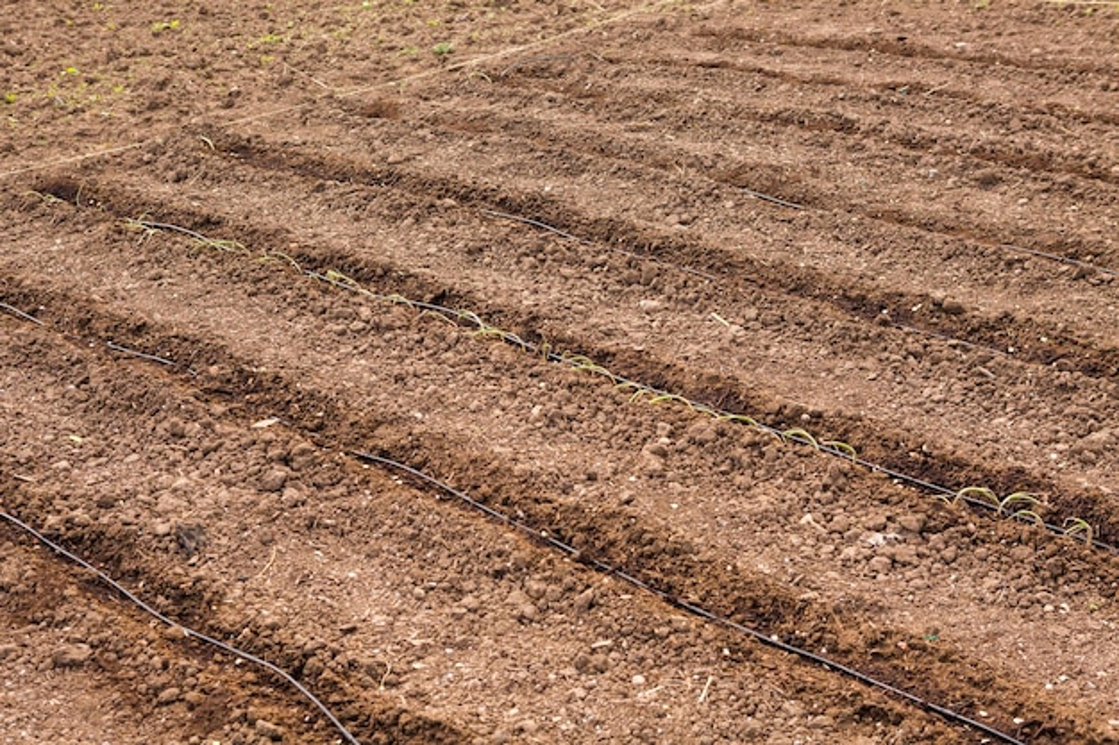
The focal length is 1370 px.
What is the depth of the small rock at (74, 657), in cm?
408.6
